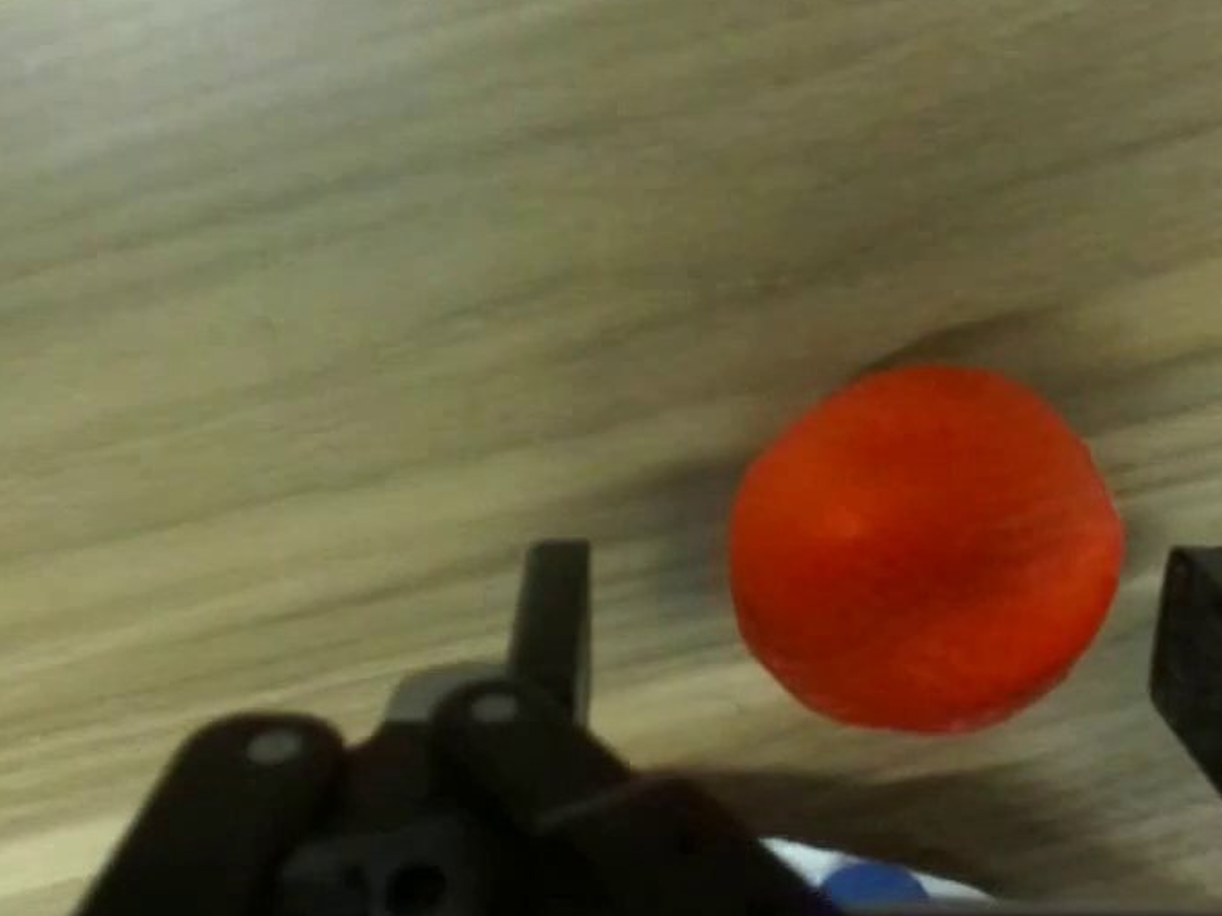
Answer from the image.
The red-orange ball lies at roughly 5 inches from the camera.
